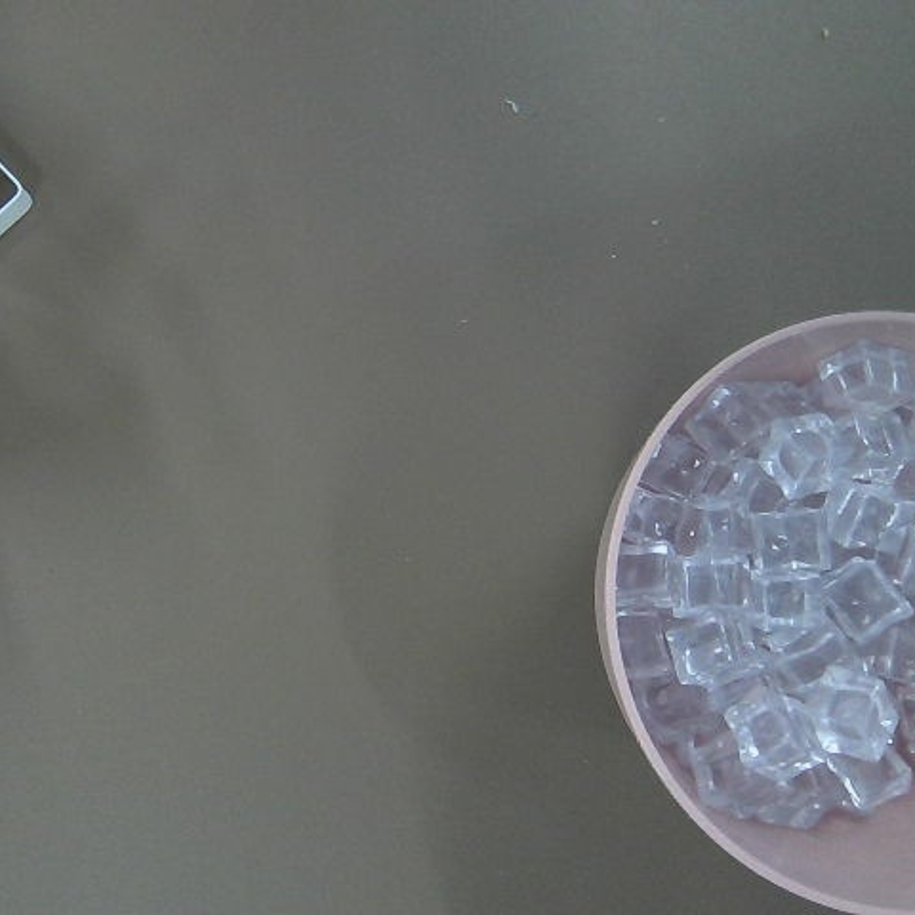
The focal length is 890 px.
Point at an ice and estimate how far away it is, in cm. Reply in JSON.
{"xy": [851, 710], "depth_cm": 32.8}
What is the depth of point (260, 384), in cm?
39.4
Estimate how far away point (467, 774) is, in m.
0.375
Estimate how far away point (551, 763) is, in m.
0.376
